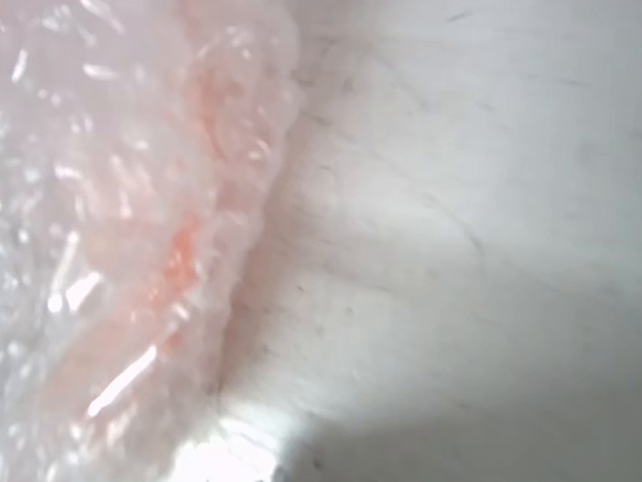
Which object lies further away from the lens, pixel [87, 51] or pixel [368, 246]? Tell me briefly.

Pixel [368, 246], I'd say.

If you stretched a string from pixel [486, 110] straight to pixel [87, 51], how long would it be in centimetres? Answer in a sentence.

They're about 7.4 centimeters apart.

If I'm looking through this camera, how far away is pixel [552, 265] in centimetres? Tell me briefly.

9.1 centimeters.

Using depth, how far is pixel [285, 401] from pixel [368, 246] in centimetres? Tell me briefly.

Straight line: 3.8 centimeters.

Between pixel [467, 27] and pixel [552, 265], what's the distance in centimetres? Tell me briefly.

roughly 4.6 centimeters

